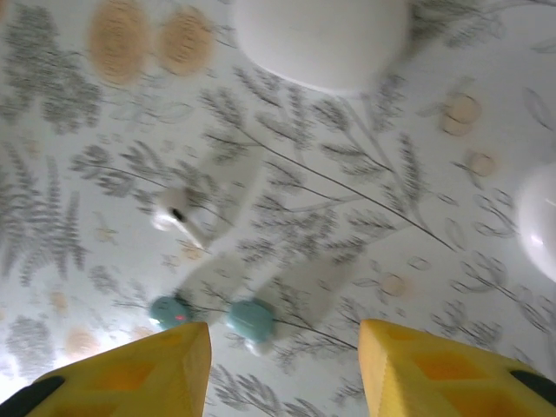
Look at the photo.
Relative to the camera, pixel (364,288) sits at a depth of 0.139 metres.
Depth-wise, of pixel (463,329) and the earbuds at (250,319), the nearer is pixel (463,329).
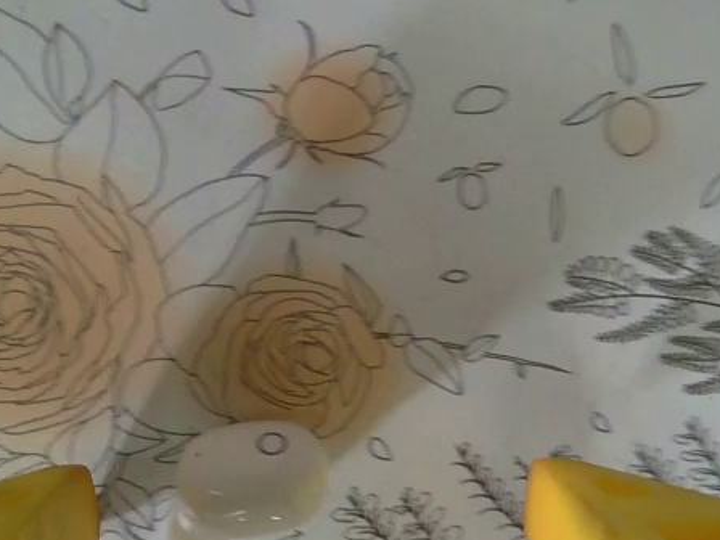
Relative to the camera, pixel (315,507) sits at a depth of 0.099 metres.
